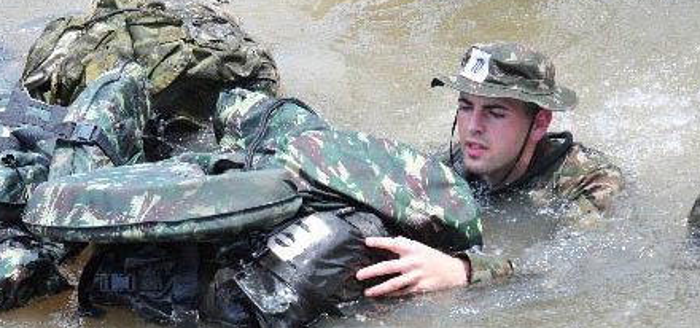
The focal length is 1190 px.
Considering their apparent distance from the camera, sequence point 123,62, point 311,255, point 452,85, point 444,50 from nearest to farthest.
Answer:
point 311,255 < point 452,85 < point 123,62 < point 444,50

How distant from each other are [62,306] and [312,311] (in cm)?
96

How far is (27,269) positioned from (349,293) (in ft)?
3.67

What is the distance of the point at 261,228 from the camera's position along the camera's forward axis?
384 cm

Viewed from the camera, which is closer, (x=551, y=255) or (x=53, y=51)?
(x=551, y=255)

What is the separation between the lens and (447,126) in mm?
5973

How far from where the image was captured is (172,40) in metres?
5.86

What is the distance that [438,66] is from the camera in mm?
6608

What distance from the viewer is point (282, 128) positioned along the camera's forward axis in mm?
4574

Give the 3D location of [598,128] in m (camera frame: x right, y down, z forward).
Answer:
(1.21, -0.17, 5.75)

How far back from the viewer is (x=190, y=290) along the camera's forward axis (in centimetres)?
398

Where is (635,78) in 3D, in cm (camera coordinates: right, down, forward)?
(151, -45, 623)

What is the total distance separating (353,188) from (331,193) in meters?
0.08

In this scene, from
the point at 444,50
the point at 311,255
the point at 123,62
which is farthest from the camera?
the point at 444,50

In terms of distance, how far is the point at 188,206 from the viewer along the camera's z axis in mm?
3770

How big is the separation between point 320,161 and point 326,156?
0.12ft

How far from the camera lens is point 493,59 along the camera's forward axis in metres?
4.59

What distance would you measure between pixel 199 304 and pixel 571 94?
1716 millimetres

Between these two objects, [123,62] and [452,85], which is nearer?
[452,85]

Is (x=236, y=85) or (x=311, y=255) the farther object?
(x=236, y=85)

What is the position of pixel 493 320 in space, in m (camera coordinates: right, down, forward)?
(0.48, 0.52, 3.94)

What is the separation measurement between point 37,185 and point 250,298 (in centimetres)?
101

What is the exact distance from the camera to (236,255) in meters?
3.92
